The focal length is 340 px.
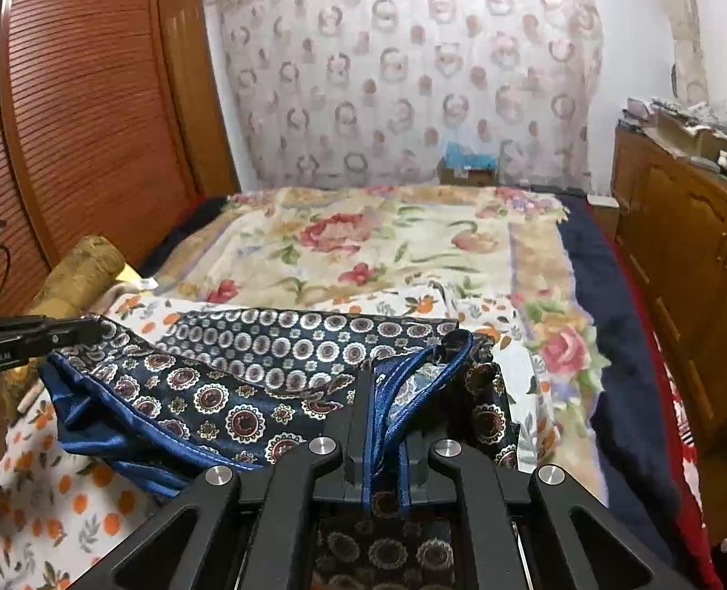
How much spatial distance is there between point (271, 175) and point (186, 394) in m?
2.258

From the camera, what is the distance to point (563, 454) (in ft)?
1.270

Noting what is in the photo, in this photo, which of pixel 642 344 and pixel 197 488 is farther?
pixel 642 344

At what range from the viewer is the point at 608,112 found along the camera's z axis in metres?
1.300

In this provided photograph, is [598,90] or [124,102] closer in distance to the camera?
[124,102]

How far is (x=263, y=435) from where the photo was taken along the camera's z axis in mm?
136

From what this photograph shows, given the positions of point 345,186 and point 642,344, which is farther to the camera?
point 345,186

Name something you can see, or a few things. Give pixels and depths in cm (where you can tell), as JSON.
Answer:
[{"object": "wooden cabinet", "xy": [716, 271]}, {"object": "patterned curtain", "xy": [406, 70], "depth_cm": 155.3}, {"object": "slatted wooden wardrobe", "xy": [75, 113]}]

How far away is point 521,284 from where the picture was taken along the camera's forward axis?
0.732m

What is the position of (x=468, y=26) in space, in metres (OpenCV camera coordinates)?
(0.539, -1.433, 1.295)

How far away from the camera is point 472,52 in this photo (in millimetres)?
1387

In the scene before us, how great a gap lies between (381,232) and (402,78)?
3.798 ft

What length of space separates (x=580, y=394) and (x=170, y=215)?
141.9cm

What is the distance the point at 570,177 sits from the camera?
5.184ft

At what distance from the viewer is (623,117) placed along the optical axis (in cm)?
126.9

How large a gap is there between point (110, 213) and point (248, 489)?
1.221m

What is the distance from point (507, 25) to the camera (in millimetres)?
1216

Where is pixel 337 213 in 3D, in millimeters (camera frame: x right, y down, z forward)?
(-98, -303, 1218)
